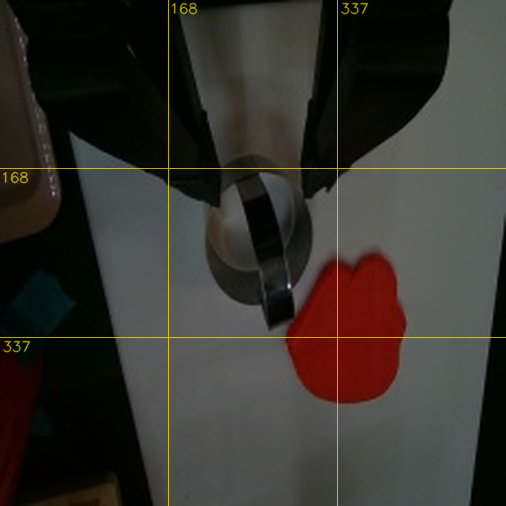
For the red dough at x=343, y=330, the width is 83 millimetres.
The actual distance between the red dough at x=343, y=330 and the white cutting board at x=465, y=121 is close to 129 millimetres.
